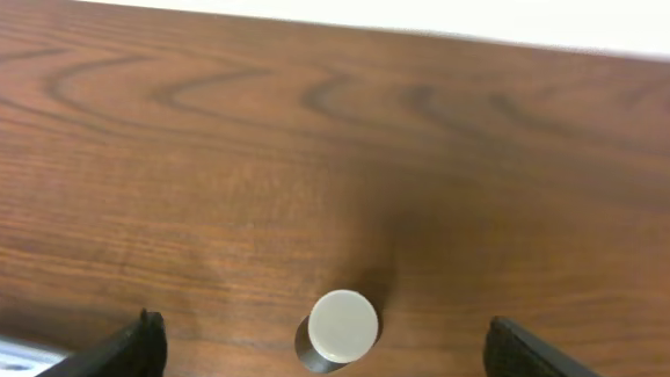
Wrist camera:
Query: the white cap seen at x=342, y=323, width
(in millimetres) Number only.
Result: 30
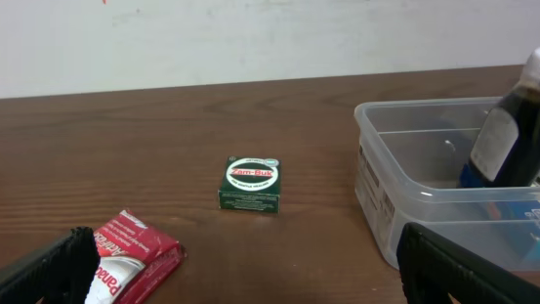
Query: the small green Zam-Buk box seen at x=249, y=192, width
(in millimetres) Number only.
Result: 60
